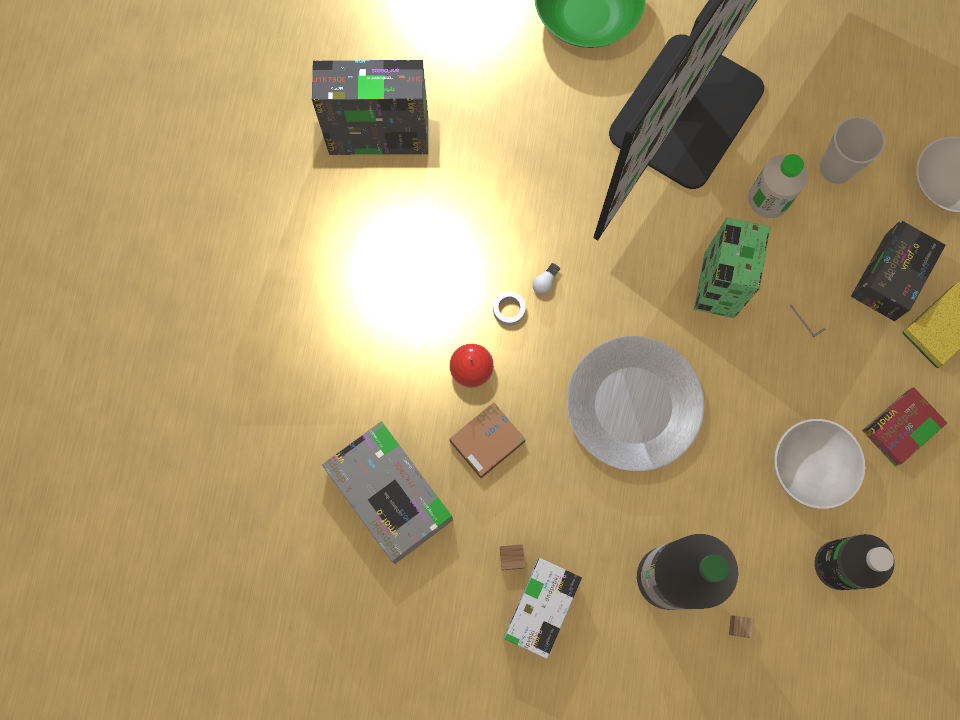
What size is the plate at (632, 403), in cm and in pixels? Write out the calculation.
Physical size ≈ 19.5 cm
Endpoints: (567, 403), (703, 403)
Size in the image = 703 - 567 = 136 px
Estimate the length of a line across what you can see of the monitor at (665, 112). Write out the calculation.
Physical size ≈ 16.7 cm
Endpoints: (634, 91), (724, 152)
Size in the image = √((724 - 634)² + (152 - 91)²) = 109 px
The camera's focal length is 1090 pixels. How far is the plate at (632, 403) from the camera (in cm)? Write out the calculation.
Distance = focal length · physical size / size in the image = 1090 · 19.5 / 136 = 156.3 cm
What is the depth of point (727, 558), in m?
1.272
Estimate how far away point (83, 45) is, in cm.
171.0
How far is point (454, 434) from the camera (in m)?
1.543
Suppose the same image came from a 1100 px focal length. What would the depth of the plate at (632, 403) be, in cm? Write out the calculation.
Distance = focal length · physical size / size in the image = 1100 · 19.5 / 136 = 157.7 cm
